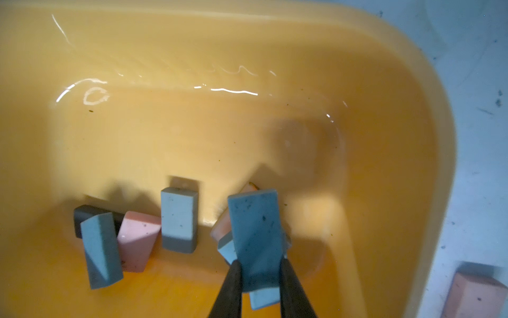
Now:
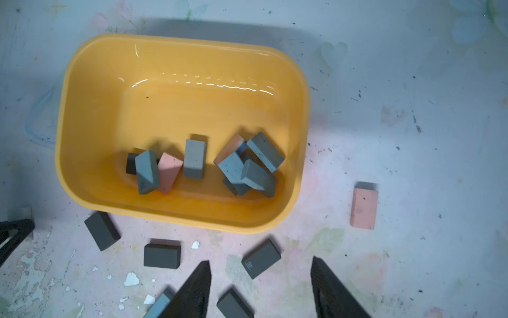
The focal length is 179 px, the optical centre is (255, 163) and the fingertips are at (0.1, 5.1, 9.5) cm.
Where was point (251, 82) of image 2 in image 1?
[275, 81]
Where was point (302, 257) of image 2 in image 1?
out of view
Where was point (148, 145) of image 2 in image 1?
[106, 193]
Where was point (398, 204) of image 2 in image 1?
out of view
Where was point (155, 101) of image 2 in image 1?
[105, 117]
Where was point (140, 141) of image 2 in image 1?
[93, 185]
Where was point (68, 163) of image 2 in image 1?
out of view
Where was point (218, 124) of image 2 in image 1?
[215, 160]
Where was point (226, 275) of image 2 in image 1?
out of view
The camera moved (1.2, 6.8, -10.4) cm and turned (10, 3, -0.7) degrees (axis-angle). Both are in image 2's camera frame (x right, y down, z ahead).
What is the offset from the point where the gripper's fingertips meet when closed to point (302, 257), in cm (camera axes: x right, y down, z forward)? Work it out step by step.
Same point in image 1: out of view, so can't triangulate
Depth ≈ 22.7 cm
Right of the camera ≈ 6.0 cm
Down from the camera ≈ 11.1 cm
From the fingertips = (right, down, depth) - fingertips = (6.0, 11.1, 22.7) - (0.1, 5.1, 9.5) = (5.9, 6.0, 13.2) cm
Between the fingers? no
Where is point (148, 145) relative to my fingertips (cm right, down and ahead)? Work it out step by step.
Same point in image 1: (106, 193)
Lens distortion: small
Corrected for the turn = (106, 193) rotated by (-10, -3, 0.7) degrees = (81, 227)
Shift in y = 227 - 145 = 82 px
Pixels from centre = 227 - 163 = 64 px
Depth = (focal length * move down - pixels from centre * move ahead) / shift = (179 * 6.8 - 64 * (-10.4)) / 82 = (1217.2 - (-665.6)) / 82 = 1882.8 / 82 = 23.0 cm
Right of the camera = (x - centre x) * depth / focal length = (148 - 255) * 23.0 / 179 = -13.7 cm
Down from the camera = (y - centre y) * depth / focal length = (145 - 163) * 23.0 / 179 = -2.3 cm
From the fingertips = (right, down, depth) - fingertips = (-13.7, -2.3, 23.0) - (0.1, 5.1, 9.5) = (-13.8, -7.4, 13.5) cm
Between the fingers? no
